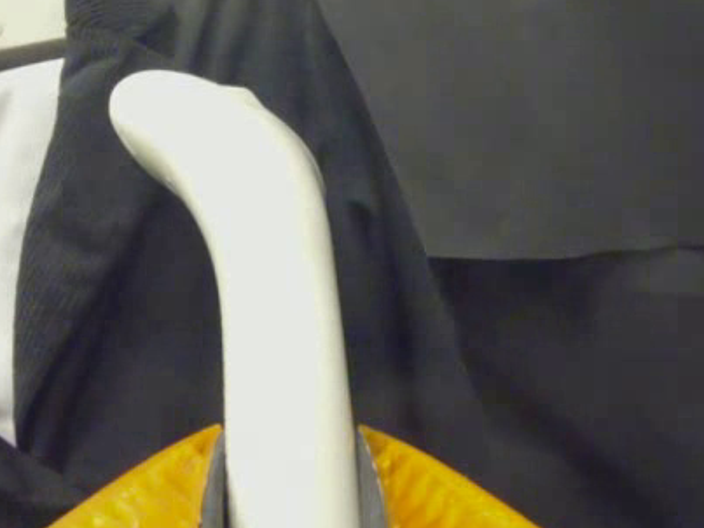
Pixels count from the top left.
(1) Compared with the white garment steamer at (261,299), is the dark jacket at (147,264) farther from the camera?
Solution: yep
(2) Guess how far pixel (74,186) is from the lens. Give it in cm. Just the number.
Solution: 19.9
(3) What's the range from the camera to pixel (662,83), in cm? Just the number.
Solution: 34.6
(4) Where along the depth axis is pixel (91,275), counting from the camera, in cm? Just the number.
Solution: 20.4
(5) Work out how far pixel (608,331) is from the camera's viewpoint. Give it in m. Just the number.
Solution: 0.488
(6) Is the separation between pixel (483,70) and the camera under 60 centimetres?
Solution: yep
